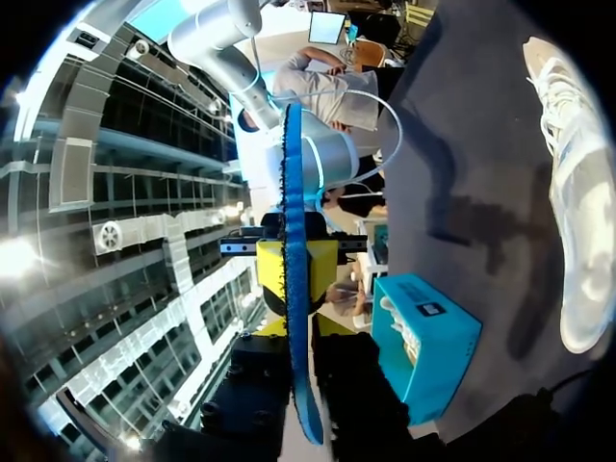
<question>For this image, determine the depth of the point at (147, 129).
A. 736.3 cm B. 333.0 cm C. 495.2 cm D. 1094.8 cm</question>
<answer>B</answer>
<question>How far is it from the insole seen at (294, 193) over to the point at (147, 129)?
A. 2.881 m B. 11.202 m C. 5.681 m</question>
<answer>C</answer>
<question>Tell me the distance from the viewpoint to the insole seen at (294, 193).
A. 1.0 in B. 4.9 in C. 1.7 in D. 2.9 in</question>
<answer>D</answer>
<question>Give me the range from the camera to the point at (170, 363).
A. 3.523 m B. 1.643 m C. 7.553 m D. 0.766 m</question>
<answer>A</answer>
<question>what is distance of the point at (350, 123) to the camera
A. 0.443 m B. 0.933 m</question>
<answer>B</answer>
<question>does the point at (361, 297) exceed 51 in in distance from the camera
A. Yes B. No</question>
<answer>A</answer>
